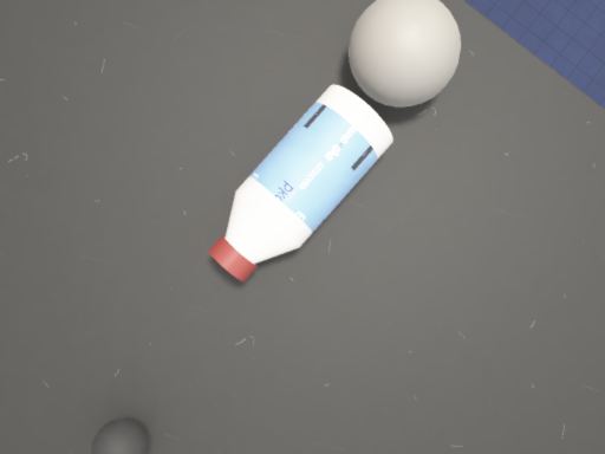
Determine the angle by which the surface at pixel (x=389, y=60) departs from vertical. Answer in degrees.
around 52°
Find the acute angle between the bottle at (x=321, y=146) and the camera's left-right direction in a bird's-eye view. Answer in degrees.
around 48°
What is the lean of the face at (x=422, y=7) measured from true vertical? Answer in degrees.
around 66°
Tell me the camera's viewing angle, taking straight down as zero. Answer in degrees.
around 3°
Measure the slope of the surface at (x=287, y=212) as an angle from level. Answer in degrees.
around 18°
